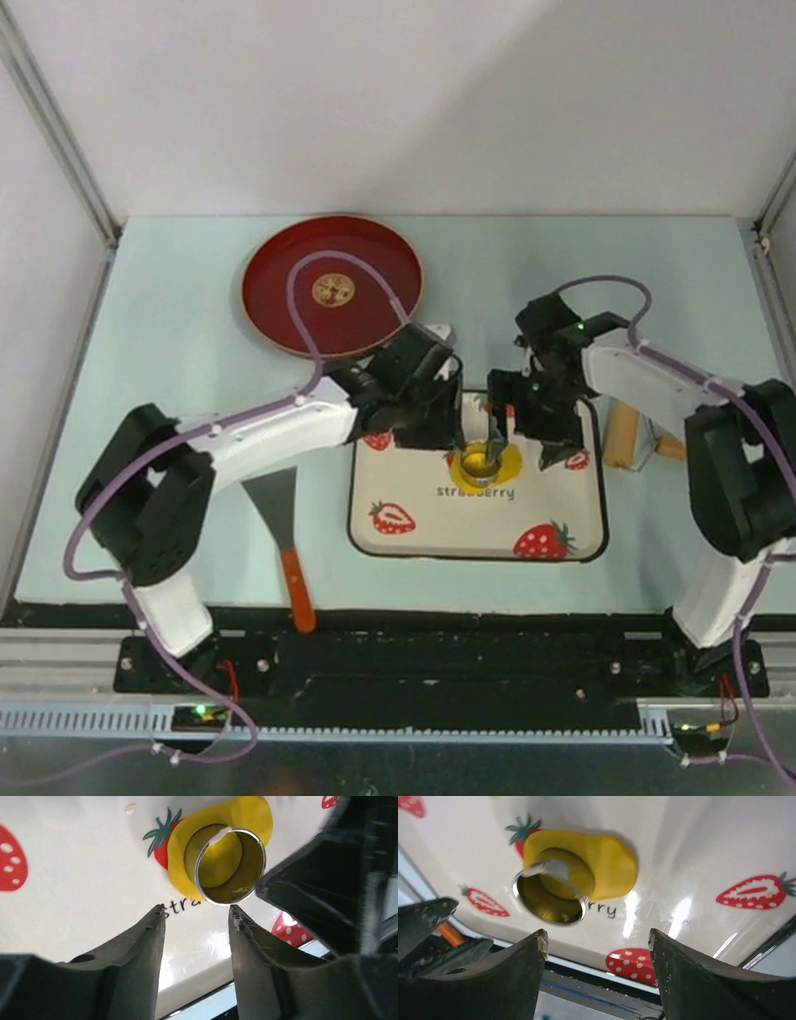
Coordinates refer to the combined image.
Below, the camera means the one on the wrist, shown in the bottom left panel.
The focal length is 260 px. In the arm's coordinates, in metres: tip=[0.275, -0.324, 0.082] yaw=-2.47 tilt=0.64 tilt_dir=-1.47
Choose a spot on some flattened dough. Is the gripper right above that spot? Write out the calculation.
Flattened dough: pixel (246, 810)
Going straight down, the gripper lands at: (165, 875)
Offset right in the picture ≈ 0.070 m
Offset up in the picture ≈ 0.050 m
Picture right, in the arm's axes = (cos(yaw), sin(yaw)) = (cos(-2.47), sin(-2.47)) = (-0.783, -0.622)
Picture up, in the arm's axes = (-sin(yaw), cos(yaw)) = (0.622, -0.783)
Move = offset right × picture right + offset up × picture up = 0.070 × (-0.783, -0.622) + 0.050 × (0.622, -0.783) = (-0.024, -0.083) m
Target = tip + move = (0.275, -0.324) + (-0.024, -0.083) = (0.251, -0.407) m
Distance to move = √((-0.024)² + (-0.083)²) = 0.086 m
Lined up (within 0.02 m)? 0.086 ≥ 0.02, so no
